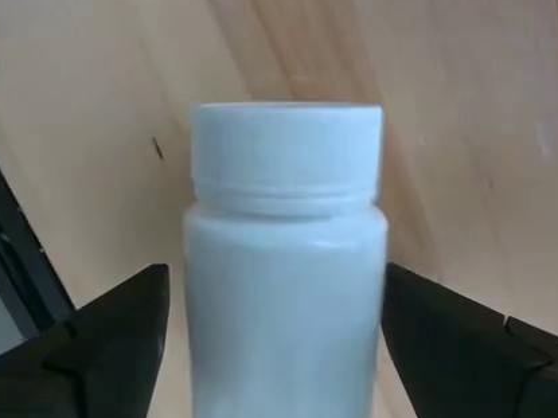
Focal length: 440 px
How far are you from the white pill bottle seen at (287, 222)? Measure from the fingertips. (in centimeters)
roughly 4.0 cm
